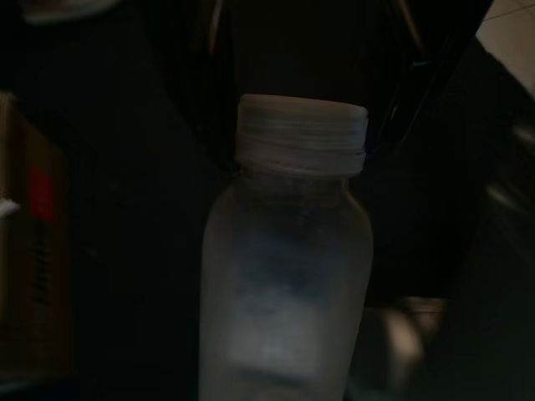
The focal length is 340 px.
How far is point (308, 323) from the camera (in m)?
0.10
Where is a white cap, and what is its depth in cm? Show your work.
Location: (292, 135)
Edge pixels: (237, 130), (364, 142)
Apparent span = √((364 − 237)² + (142 − 130)²) = 128 px
Actual span ≈ 3.3 cm
Depth = focal length × actual span / apparent span = 340 × 3.3 / 128 = 8.8 cm
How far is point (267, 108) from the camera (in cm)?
8.4
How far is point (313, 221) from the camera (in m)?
0.09
